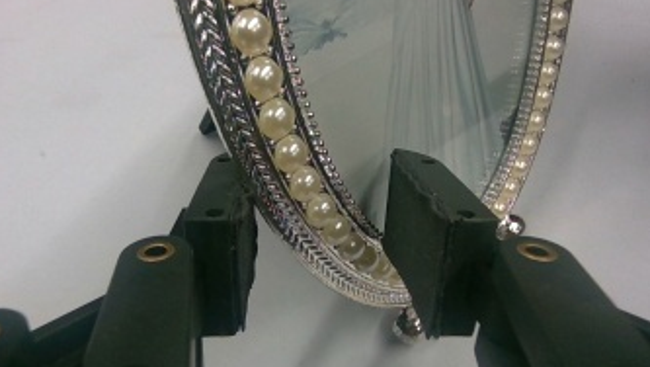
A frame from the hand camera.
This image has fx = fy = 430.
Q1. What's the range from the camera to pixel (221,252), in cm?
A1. 7.5 cm

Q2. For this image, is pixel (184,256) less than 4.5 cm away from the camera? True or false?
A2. False

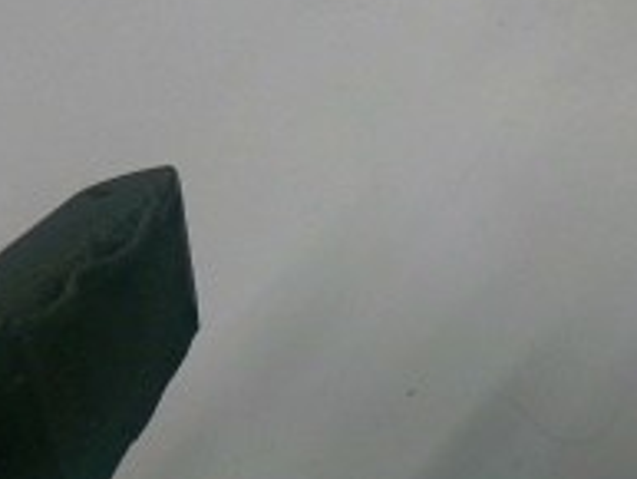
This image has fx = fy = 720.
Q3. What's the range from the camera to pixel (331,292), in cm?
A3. 15.5 cm

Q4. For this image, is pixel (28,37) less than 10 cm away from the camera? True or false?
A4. False

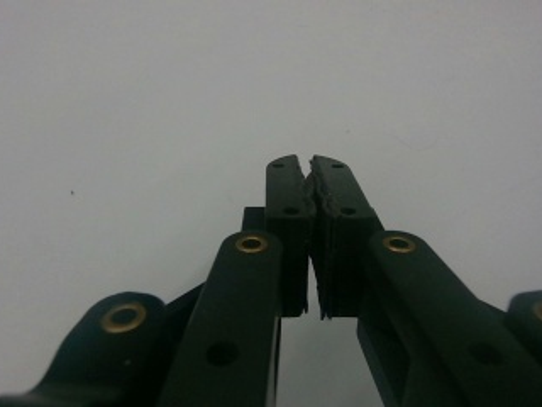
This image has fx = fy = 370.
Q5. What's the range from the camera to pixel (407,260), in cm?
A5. 7.2 cm

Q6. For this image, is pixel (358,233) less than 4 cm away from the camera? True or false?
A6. False

